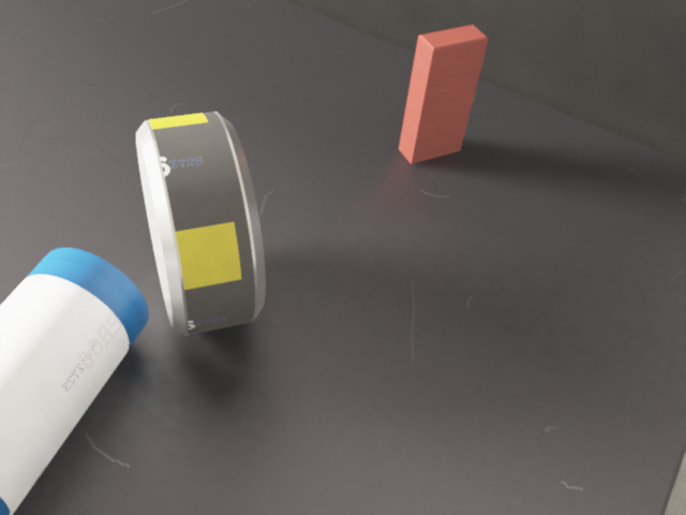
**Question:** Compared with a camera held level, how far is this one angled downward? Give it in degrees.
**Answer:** ~47°

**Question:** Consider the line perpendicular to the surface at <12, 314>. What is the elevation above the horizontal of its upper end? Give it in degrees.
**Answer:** ~72°

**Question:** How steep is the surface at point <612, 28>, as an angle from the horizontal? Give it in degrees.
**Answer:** ~90°

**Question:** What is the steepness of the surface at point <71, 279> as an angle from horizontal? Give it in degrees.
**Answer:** ~6°

